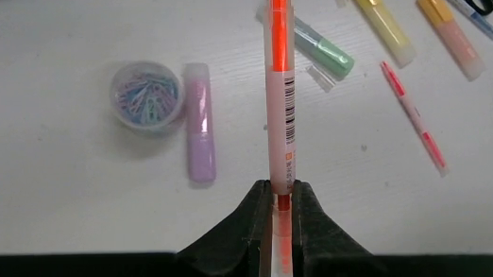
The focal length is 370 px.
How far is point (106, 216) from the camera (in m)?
0.336
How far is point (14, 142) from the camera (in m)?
0.328
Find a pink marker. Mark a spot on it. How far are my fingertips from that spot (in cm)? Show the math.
Where the fingertips would meet: pixel (285, 188), depth ≈ 14.9 cm
Pink marker: pixel (199, 124), depth ≈ 35.3 cm
Forward = object depth - fingertip depth = 35.3 - 14.9 = 20.4 cm
Right of the fingertips ≈ -9.0 cm
Down from the fingertips ≈ -3.9 cm
Total distance = sqrt(forward^2 + right^2 + down^2) = sqrt(20.4^2 + (-9.0)^2 + (-3.9)^2) = 22.6 cm
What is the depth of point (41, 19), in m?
0.348
